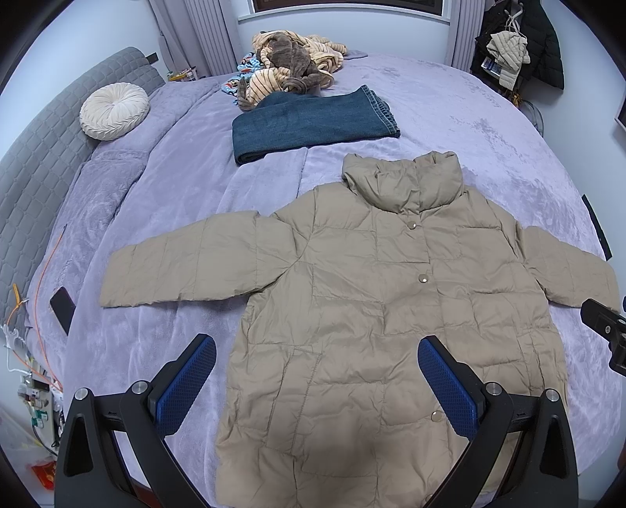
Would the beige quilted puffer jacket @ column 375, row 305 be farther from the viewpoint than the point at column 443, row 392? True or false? True.
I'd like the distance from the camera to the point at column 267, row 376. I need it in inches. Around 11.5 inches.
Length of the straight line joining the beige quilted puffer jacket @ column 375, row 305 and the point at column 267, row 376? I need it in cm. Around 17.7 centimeters.
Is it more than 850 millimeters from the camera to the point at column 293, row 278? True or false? False.
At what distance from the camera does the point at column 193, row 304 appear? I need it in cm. Around 36.1 centimeters.
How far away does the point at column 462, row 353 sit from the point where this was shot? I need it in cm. Around 26.5 centimeters.
